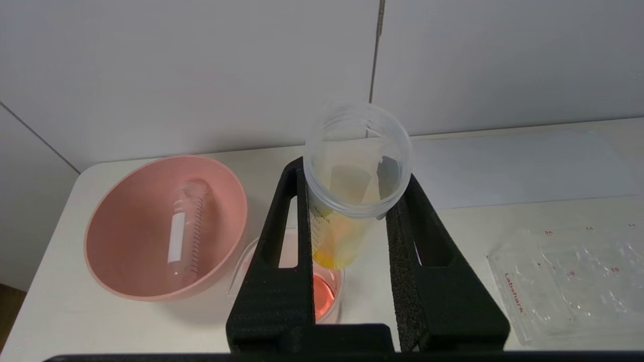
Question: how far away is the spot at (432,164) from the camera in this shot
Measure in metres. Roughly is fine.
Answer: about 0.41 metres

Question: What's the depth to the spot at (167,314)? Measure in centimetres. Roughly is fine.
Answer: about 33 centimetres

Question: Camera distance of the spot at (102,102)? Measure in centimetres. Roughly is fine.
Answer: about 36 centimetres

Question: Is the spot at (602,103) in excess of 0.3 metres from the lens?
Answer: yep

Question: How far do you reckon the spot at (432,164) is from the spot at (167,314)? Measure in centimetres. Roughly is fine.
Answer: about 35 centimetres

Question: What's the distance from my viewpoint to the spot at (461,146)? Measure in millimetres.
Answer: about 426 millimetres

